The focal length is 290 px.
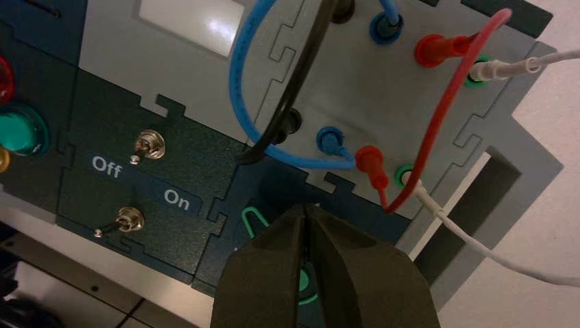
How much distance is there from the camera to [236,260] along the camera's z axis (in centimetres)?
8.0

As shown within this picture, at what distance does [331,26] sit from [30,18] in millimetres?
154

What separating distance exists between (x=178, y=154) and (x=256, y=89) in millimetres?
59

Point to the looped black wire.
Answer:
(301, 83)

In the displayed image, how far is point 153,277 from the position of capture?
31.2 cm

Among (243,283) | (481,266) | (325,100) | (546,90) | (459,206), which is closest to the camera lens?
(243,283)

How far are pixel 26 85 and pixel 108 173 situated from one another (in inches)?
2.55

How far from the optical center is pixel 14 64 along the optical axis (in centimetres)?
15.9

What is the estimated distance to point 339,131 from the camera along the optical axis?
0.147m

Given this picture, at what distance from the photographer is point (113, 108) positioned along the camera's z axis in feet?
0.525

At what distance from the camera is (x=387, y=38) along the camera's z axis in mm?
130

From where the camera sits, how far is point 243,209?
0.170 m

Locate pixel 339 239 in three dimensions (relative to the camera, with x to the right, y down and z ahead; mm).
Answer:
(17, 24, 94)

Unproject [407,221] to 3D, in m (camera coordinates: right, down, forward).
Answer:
(0.067, 0.031, 0.159)

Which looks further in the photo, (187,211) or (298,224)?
(187,211)

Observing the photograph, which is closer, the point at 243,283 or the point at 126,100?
the point at 243,283

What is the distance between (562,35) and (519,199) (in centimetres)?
12.7

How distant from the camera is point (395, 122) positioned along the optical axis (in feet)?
0.467
